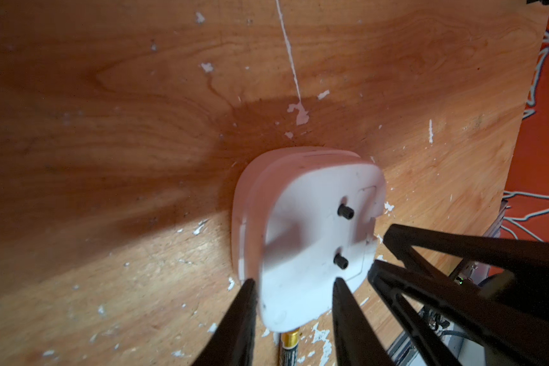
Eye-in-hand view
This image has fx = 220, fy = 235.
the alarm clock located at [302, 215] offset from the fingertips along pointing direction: 0.7 in
